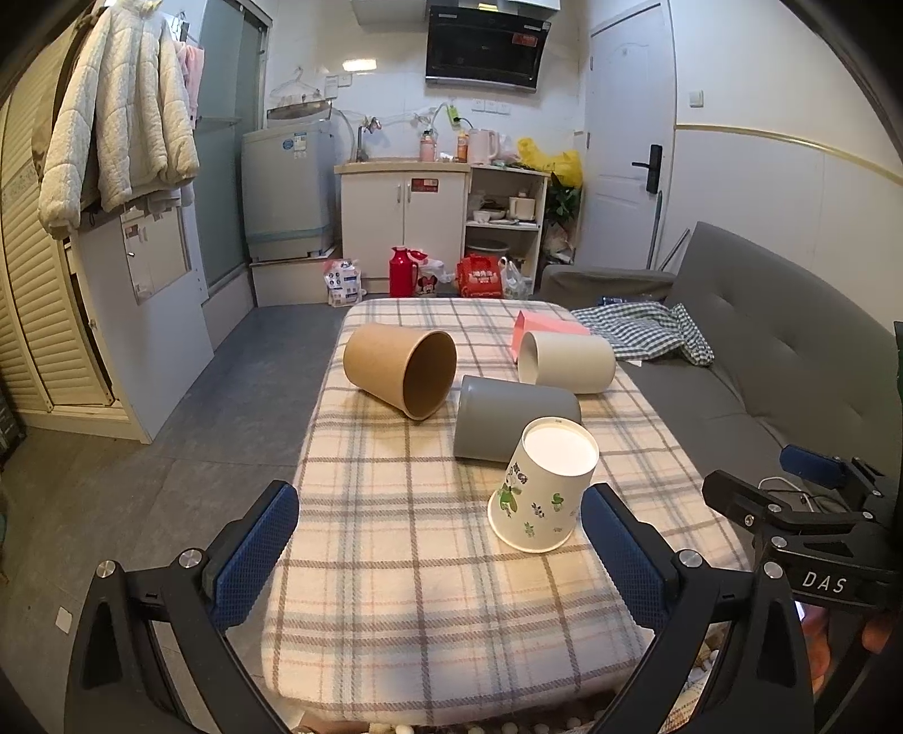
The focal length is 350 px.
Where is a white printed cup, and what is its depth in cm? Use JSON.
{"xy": [534, 508], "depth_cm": 20.8}
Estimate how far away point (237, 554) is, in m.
0.067
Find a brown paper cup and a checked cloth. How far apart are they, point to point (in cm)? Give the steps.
Brown paper cup: pixel (402, 365), depth ≈ 29.6 cm
Checked cloth: pixel (402, 612), depth ≈ 18.7 cm
Difference in the image plane ≈ 16.3 cm
Depth difference = 29.6 - 18.7 = 10.9 cm
Distance = √(difference in the image plane² + depth difference²) = √(16.3² + 10.9²) = 19.6 cm
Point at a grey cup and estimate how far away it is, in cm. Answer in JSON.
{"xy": [496, 411], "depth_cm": 26.1}
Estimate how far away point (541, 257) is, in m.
2.155
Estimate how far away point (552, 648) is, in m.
0.164
